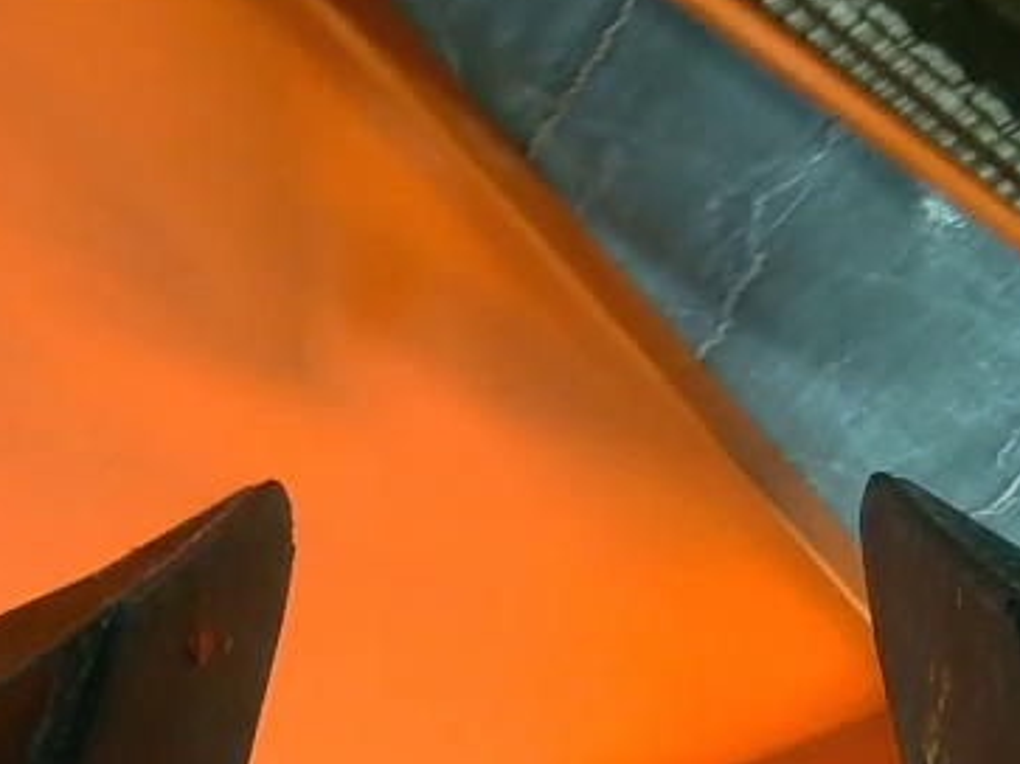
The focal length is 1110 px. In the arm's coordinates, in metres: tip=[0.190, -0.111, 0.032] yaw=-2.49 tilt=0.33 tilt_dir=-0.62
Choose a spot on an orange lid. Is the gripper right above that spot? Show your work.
Orange lid: pixel (85, 206)
Where the gripper would land: (592, 400)
Error right in the image ≈ -0.073 m
Error up in the image ≈ 0.031 m
Image right, in the arm's axes = (cos(yaw), sin(yaw)) = (cos(-2.49), sin(-2.49)) = (-0.795, -0.606)
Image up, in the arm's axes = (-sin(yaw), cos(yaw)) = (0.606, -0.795)
Move = error right · image right + error up · image up = -0.073 · (-0.795, -0.606) + 0.031 · (0.606, -0.795) = (0.077, 0.020) m
New position = tip + move = (0.190, -0.111) + (0.077, 0.020) = (0.267, -0.091) m
Distance to move = √(0.077² + 0.020²) = 0.080 m
Lined up (within 0.02 m)? 0.080 ≥ 0.02, so no
